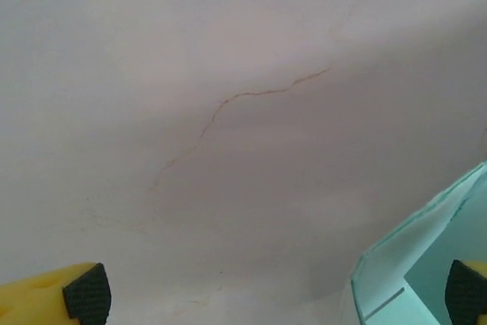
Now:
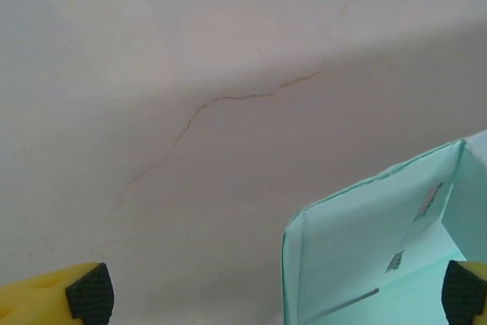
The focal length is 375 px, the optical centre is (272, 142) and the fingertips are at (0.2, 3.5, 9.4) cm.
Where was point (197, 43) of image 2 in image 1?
[218, 45]
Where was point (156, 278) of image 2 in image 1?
[187, 252]
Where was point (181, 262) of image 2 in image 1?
[209, 238]
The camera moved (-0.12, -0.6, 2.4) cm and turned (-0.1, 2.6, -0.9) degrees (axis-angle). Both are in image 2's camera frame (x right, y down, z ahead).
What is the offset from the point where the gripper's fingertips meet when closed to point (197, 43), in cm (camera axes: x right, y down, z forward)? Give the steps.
Match in image 1: (218, 45)
Lens distortion: small
With the camera's turn undone = (218, 45) rotated by (0.1, -2.6, 0.9) degrees = (202, 43)
Shift in x = 202 − 197 = 5 px, too small to triangulate
Depth by eye ≈ 21.3 cm
Right of the camera = (x − centre x) × depth ÷ focal length = (197 − 272) × 21.3 ÷ 375 = -4.3 cm
Down from the camera = (y − centre y) × depth ÷ focal length = (43 − 142) × 21.3 ÷ 375 = -5.6 cm
From the fingertips = (right, down, depth) − fingertips = (-4.3, -5.6, 21.3) − (0.2, 3.5, 9.4) = (-4.5, -9.1, 11.9) cm
Would closing now pinch that exact spot? no
